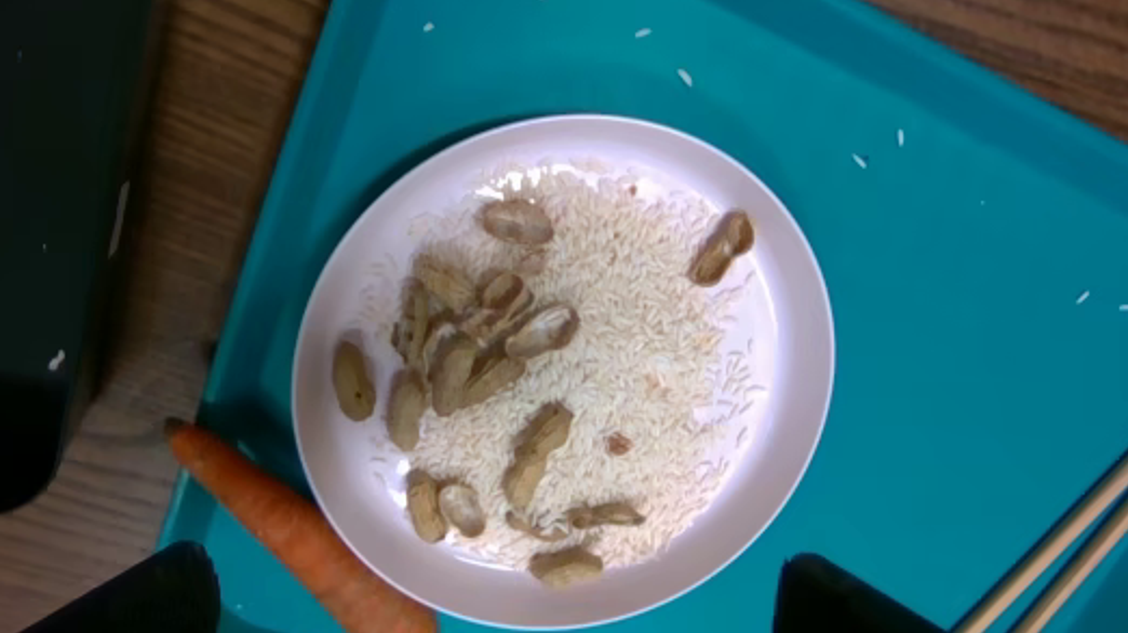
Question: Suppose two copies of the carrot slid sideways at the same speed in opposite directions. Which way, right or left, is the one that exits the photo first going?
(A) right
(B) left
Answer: B

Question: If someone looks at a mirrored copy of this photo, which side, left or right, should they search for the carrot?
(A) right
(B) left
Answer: A

